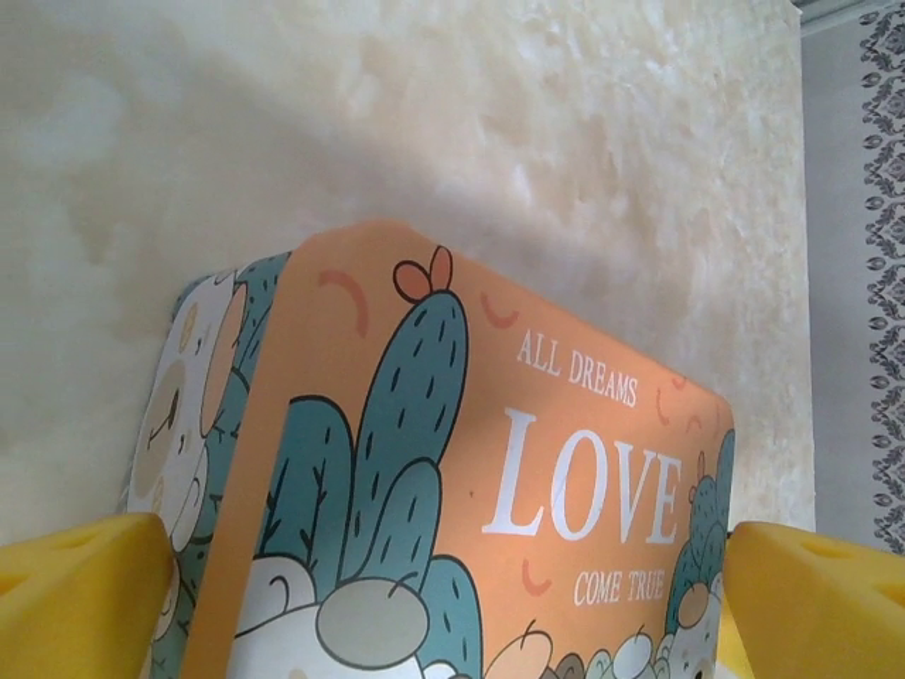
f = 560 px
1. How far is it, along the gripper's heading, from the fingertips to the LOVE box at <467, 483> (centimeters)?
Looks like 1.1 centimeters.
